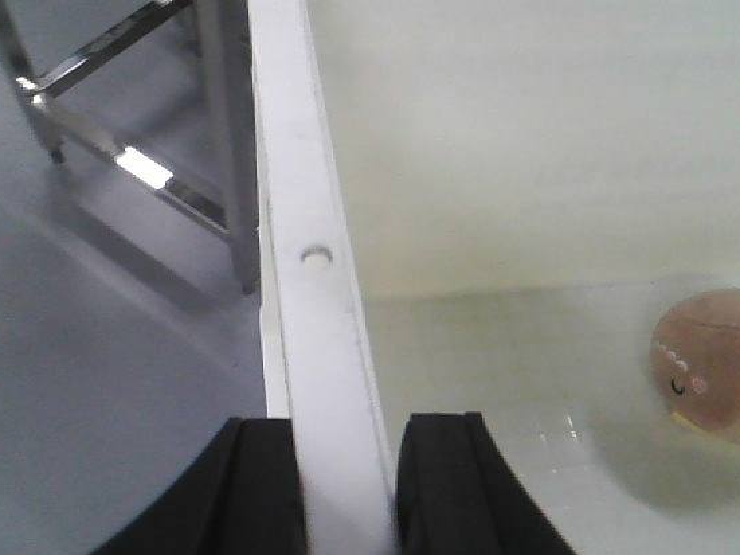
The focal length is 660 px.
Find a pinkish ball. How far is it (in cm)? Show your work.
Pixel: (725, 346)
Edge pixels: (724, 289), (724, 438)
Span in the image = 438 - 289 = 149 px
Actual span ~ 7.8 cm
Distance from the camera = focal length * actual span / span in the image = 660 * 7.8 / 149 = 34.6 cm
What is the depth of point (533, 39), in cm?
25.7
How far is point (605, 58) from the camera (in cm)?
26.9
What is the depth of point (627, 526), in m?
0.323
